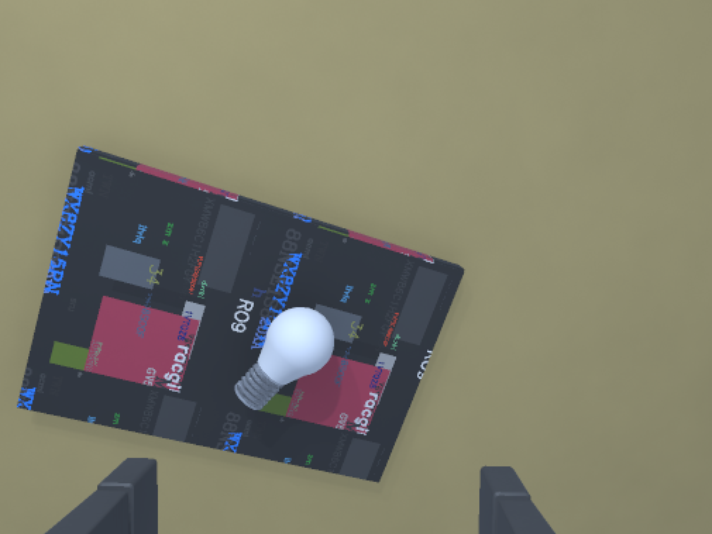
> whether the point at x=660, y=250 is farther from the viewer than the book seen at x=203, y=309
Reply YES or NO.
YES
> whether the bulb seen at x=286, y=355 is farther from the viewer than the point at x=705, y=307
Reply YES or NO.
NO
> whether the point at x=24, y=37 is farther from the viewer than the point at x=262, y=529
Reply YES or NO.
NO
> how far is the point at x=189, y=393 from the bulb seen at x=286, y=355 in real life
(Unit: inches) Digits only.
2.5
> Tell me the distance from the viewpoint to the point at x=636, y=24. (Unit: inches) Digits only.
10.3
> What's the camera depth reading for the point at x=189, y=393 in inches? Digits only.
10.5
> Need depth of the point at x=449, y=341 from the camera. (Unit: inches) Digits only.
11.5
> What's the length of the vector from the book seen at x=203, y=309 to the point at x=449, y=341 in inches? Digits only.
5.0
